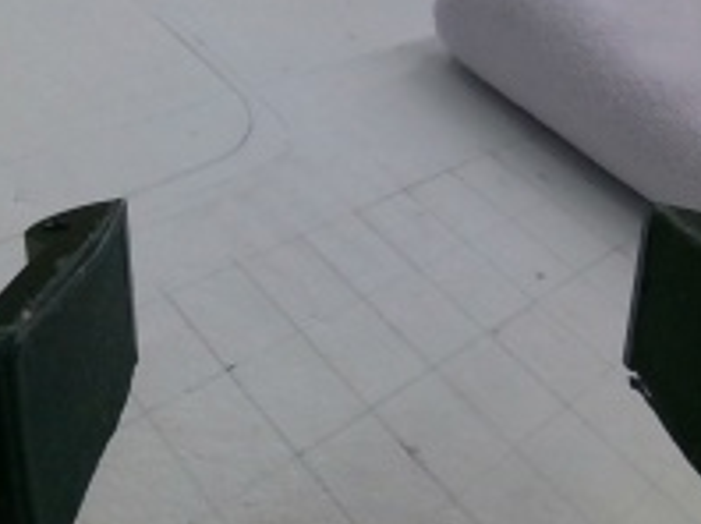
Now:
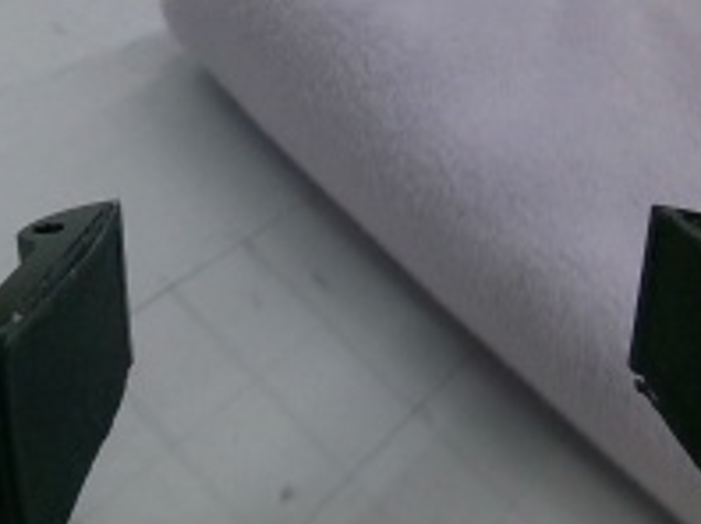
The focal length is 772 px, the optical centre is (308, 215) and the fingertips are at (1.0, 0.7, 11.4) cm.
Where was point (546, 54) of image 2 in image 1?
[696, 37]
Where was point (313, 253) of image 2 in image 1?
[538, 162]
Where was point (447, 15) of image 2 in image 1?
[628, 9]
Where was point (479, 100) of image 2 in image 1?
[659, 51]
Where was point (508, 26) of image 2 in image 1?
[668, 19]
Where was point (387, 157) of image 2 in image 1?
[599, 76]
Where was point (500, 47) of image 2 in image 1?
[665, 27]
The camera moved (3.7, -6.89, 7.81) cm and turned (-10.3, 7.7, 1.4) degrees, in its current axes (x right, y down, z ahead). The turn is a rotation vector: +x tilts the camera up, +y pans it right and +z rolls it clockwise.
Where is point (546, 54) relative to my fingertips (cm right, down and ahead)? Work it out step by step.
In image 1: (696, 37)
Lens distortion: small
Without the rotation = (696, 37) rotated by (10.3, -7.7, -1.4) degrees = (586, -111)
Shift in y = -111 - 54 = -165 px
Pixels from centre = -111 - 215 = -326 px
Depth = (focal length · move down - pixels from centre · move ahead) / shift = (772 · (-6.89) - (-326) · 7.81) / (-165) = (-5319.08 - (-2546.06)) / (-165) = -2773.02 / (-165) = 16.8 cm
Right of the camera = (x - centre x) · depth / focal length = (546 - 308) · 16.8 / 772 = 5.2 cm
Down from the camera = (y - centre y) · depth / focal length = (54 - 215) · 16.8 / 772 = -3.5 cm
Offset = (right, down, depth) - fingertips = (5.2, -3.5, 16.8) - (1.0, 0.7, 11.4) = (4.2, -4.2, 5.4) cm
If I closed now, would that point be between the fingertips? no
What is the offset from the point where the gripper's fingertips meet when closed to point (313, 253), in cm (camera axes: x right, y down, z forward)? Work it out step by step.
In image 1: (538, 162)
Lens distortion: small
Without the rotation = (538, 162) rotated by (10.3, -7.7, -1.4) degrees = (430, 19)
Shift in y = 19 - 253 = -234 px
Pixels from centre = 19 - 215 = -196 px
Depth = (focal length · move down - pixels from centre · move ahead) / shift = (772 · (-6.89) - (-196) · 7.81) / (-234) = (-5319.08 - (-1530.76)) / (-234) = -3788.32 / (-234) = 16.2 cm
Right of the camera = (x - centre x) · depth / focal length = (313 - 308) · 16.2 / 772 = 0.1 cm
Down from the camera = (y - centre y) · depth / focal length = (253 - 215) · 16.2 / 772 = 0.8 cm
Offset = (right, down, depth) - fingertips = (0.1, 0.8, 16.2) - (1.0, 0.7, 11.4) = (-0.9, 0.1, 4.8) cm
If I closed now, would that point be between the fingertips? no
